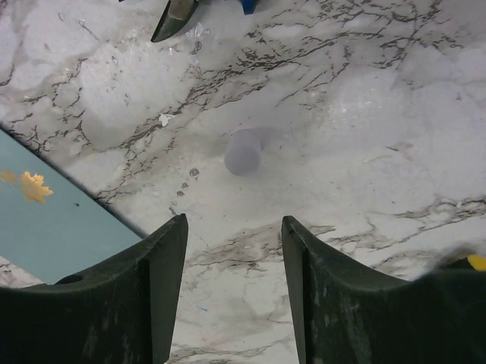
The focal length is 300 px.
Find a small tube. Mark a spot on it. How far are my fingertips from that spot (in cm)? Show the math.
Where the fingertips would meet: pixel (233, 223), depth ≈ 14.9 cm
Small tube: pixel (244, 149), depth ≈ 16.9 cm
Ahead = object depth - fingertip depth = 16.9 - 14.9 = 2.0 cm
Right of the fingertips ≈ 0.5 cm
Down from the fingertips ≈ -3.9 cm
Distance = √(ahead² + right² + down²) = √(2.0² + 0.5² + (-3.9)²) = 4.4 cm
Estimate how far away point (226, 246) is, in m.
0.219
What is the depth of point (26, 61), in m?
0.160
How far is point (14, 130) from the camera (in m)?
0.182
